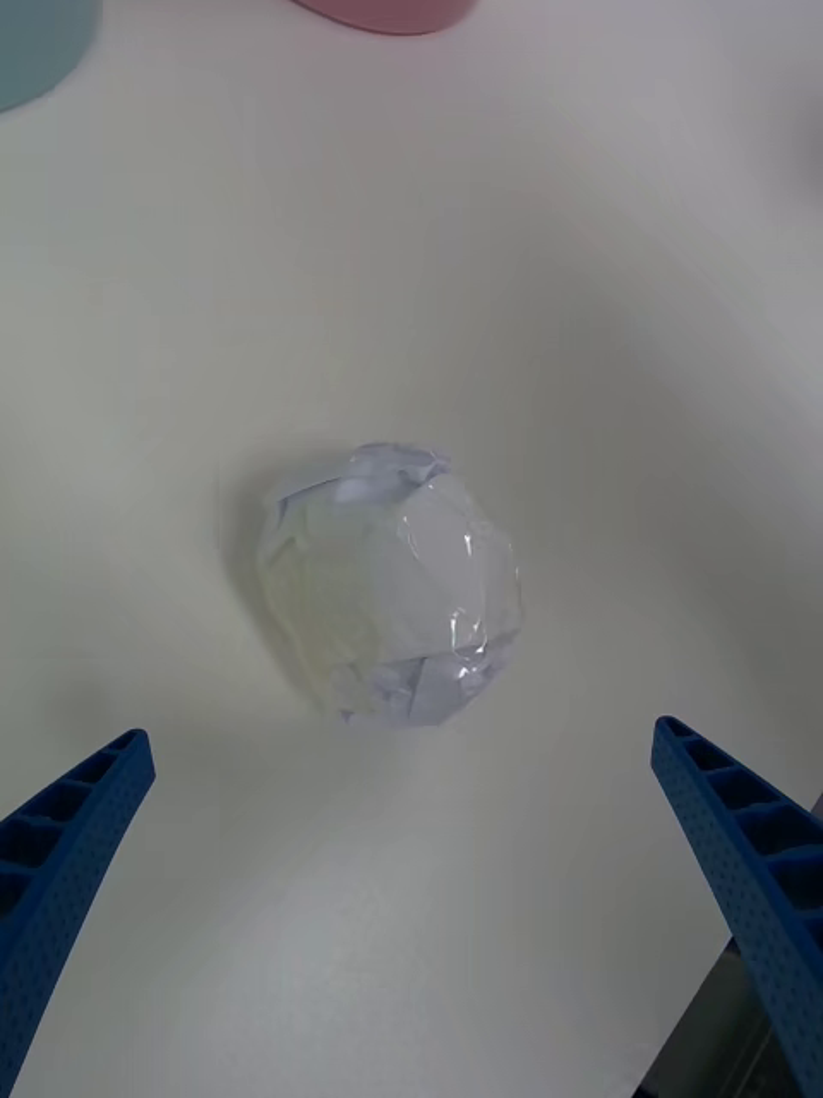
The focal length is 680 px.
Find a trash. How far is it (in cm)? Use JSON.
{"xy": [390, 592], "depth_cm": 16.2}
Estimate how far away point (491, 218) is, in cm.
28.7
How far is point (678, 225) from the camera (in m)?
0.330
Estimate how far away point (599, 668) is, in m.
0.256
